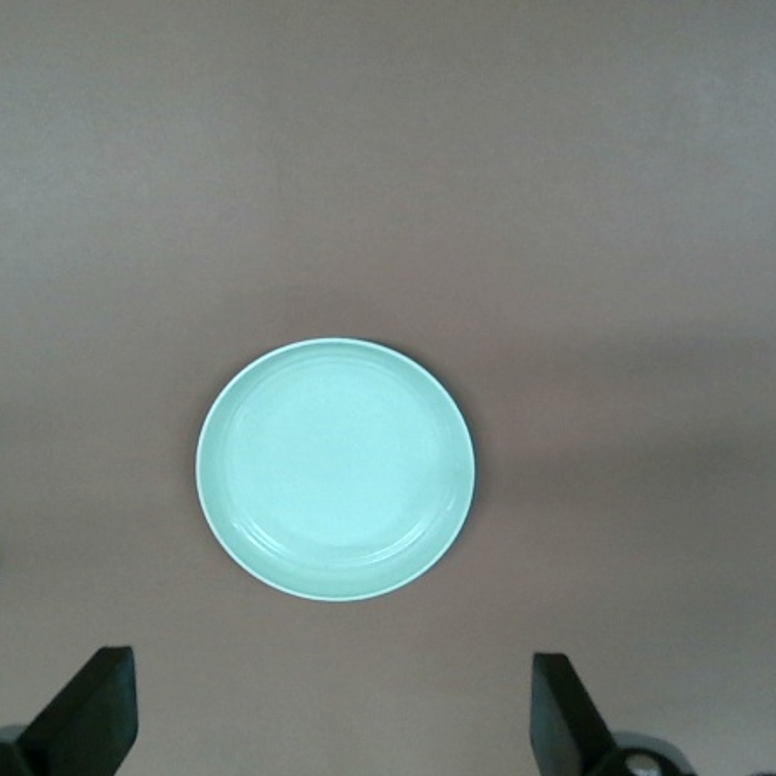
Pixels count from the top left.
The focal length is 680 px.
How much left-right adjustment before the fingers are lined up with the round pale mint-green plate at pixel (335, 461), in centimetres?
left by 2.2
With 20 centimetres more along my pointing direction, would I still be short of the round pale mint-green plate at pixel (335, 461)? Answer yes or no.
yes
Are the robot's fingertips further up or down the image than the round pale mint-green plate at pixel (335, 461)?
down
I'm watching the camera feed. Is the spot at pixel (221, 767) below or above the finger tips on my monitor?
below
